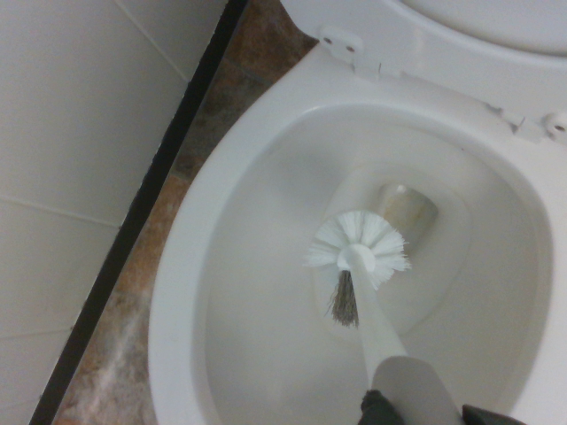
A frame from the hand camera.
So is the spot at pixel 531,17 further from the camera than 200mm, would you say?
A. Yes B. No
A

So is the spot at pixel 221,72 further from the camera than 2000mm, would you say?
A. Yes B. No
B

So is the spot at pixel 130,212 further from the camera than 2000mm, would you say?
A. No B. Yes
A

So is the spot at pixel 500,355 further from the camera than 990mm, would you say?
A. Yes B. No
B

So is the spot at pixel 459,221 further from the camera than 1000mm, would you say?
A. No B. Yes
A

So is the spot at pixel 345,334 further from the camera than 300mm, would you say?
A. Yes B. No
A

